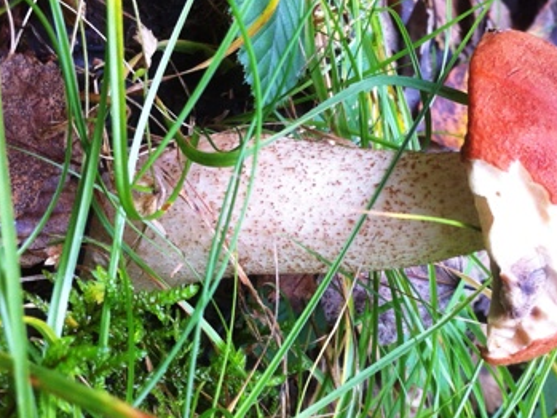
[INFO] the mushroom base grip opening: 3.6 centimetres
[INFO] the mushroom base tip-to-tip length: 9.7 centimetres
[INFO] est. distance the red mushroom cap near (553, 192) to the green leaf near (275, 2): 11.4 centimetres
